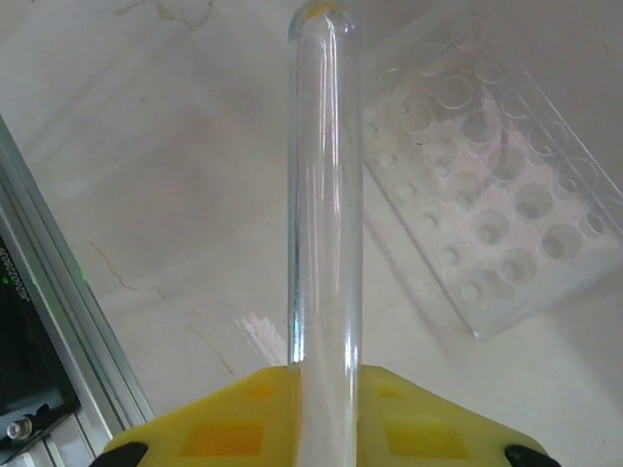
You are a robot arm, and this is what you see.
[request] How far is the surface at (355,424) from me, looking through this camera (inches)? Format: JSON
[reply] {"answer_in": 2.8}
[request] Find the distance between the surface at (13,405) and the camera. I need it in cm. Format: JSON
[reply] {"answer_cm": 29.1}
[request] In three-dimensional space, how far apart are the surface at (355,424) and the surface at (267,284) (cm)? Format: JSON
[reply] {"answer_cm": 18.3}
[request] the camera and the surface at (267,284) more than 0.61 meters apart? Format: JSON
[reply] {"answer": false}
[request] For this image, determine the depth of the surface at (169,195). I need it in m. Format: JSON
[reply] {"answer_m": 0.278}
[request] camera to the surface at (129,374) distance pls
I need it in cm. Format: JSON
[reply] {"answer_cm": 27.4}
